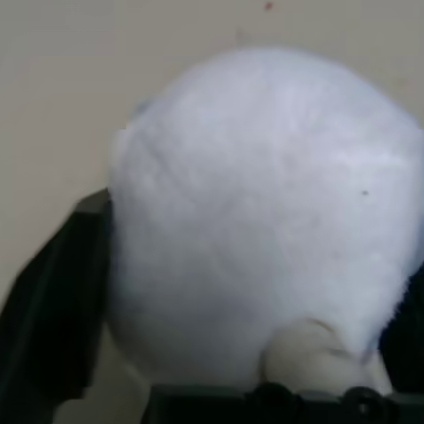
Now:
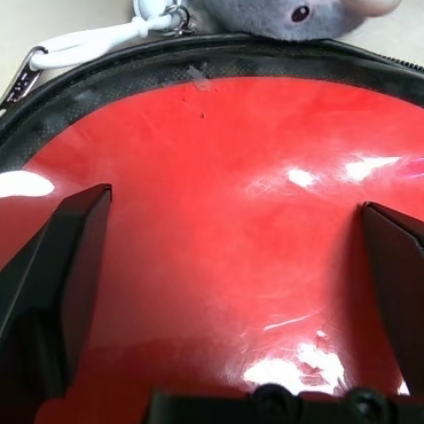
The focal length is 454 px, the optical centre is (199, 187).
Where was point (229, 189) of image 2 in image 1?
out of view
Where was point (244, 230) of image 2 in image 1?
out of view
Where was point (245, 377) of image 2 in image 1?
out of view
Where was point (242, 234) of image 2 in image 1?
out of view
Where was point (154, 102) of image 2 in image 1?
out of view
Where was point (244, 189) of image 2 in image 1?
out of view
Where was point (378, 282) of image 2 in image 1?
out of view
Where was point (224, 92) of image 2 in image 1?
out of view
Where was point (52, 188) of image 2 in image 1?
out of view
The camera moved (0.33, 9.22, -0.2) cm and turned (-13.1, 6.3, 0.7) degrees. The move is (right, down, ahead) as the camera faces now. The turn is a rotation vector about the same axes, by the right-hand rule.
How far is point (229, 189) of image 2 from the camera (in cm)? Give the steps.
Match in image 1: out of view, so can't triangulate
Estimated depth: about 13.7 cm
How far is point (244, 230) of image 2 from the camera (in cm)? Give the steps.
Match in image 1: out of view, so can't triangulate
Estimated depth: about 13.3 cm
